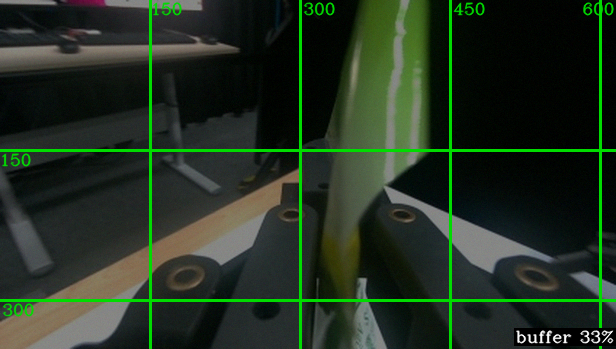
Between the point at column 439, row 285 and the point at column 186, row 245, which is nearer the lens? The point at column 439, row 285
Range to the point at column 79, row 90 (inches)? 66.4 in
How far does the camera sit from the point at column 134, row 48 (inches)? 45.6 in
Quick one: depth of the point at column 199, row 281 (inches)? 2.3 in
